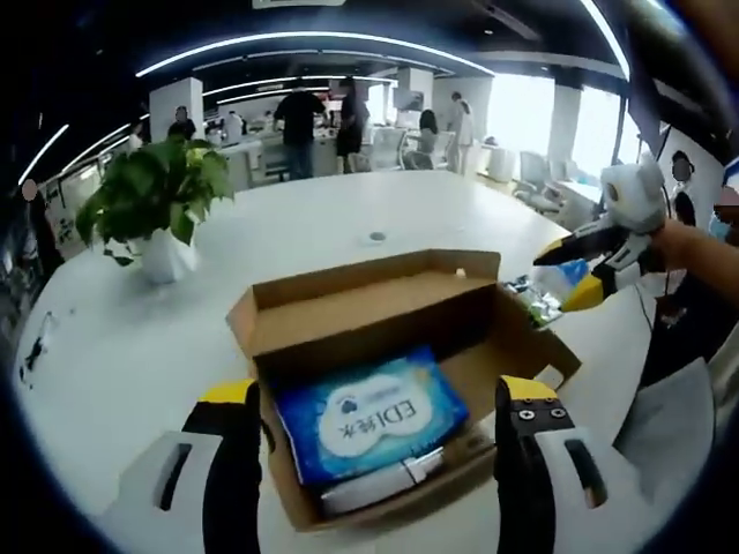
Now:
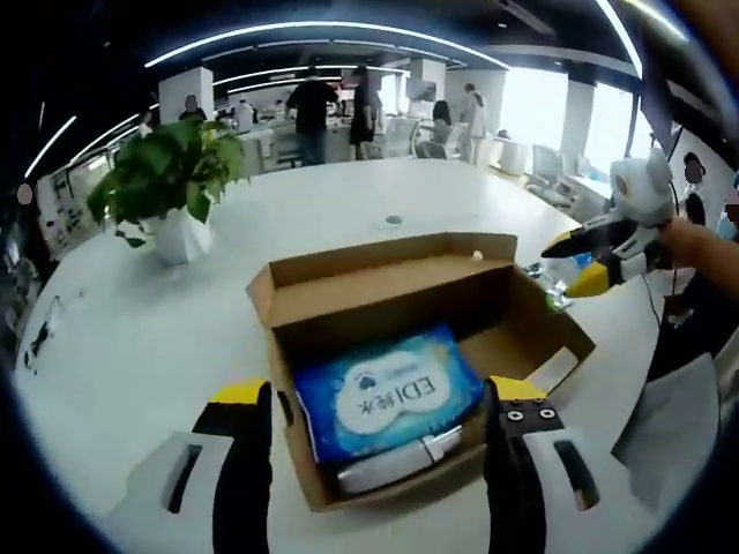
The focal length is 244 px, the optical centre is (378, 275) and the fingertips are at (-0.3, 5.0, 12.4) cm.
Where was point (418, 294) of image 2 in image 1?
[401, 316]
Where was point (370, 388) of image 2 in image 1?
[351, 412]
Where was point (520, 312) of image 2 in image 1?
[505, 328]
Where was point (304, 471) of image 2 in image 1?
[288, 493]
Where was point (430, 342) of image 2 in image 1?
[411, 364]
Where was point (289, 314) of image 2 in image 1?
[269, 341]
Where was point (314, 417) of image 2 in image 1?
[298, 440]
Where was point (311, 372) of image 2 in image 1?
[294, 395]
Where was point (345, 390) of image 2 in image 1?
[328, 414]
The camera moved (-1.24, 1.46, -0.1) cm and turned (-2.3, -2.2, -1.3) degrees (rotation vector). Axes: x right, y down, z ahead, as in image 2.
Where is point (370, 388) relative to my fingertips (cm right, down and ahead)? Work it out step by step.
In image 1: (351, 412)
Lens distortion: too large to triangulate
Depth ≈ 21.1 cm
Right of the camera ≈ -0.8 cm
Down from the camera ≈ 10.6 cm
From the fingertips = (right, down, depth) - fingertips = (-0.8, 10.6, 21.1) - (-0.3, 5.0, 12.4) = (-0.5, 5.6, 8.7) cm
Would closing now pinch that exact spot? no
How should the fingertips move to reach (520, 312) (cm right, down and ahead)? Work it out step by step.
In image 1: (505, 328)
Lens distortion: too large to triangulate
Depth ≈ 27.7 cm
Right of the camera ≈ 18.4 cm
Down from the camera ≈ 4.8 cm
From the fingertips = (right, down, depth) - fingertips = (18.4, 4.8, 27.7) - (-0.3, 5.0, 12.4) = (18.7, -0.2, 15.3) cm
Would closing now pinch that exact spot? no
